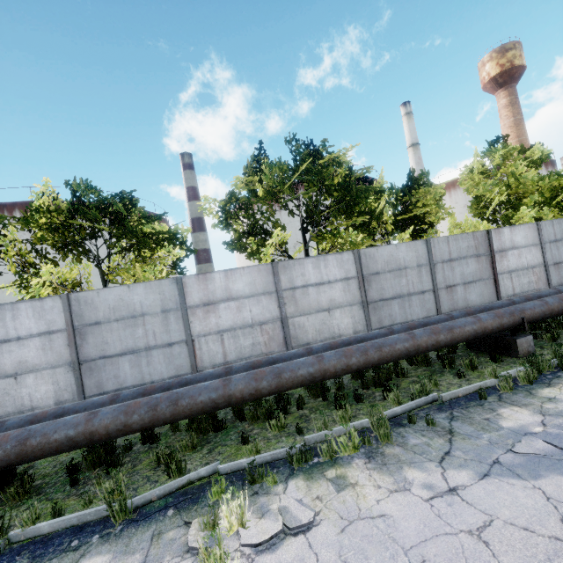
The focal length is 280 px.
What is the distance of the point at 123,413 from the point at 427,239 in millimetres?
10398

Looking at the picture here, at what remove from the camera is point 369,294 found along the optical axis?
31.7ft

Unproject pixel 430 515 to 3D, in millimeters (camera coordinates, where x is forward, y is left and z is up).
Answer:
(3279, -1737, -2721)

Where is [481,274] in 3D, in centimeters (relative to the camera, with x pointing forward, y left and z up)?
(1091, -775, 29)

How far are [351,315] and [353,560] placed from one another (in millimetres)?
7043

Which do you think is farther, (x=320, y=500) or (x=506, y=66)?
(x=506, y=66)

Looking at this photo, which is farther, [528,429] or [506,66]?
[506,66]

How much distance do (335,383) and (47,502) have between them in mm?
5990

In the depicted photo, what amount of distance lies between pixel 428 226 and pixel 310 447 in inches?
494

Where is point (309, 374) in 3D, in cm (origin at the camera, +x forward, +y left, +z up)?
(588, -58, -194)

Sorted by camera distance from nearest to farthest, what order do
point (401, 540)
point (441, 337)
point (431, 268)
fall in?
1. point (401, 540)
2. point (441, 337)
3. point (431, 268)

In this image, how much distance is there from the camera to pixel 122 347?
778 centimetres

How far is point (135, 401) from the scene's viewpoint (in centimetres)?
526

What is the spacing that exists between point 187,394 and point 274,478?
2.19m

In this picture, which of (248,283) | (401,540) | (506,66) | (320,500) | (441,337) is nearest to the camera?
(401,540)

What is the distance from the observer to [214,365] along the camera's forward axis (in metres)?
8.34

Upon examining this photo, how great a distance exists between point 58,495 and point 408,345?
7400 millimetres

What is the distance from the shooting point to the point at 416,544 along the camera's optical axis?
296 centimetres

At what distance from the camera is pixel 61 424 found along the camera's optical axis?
487cm

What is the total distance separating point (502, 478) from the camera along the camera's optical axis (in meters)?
3.61

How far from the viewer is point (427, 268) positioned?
10.3 m

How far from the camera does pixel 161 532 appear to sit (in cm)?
372

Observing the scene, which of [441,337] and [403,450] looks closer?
[403,450]
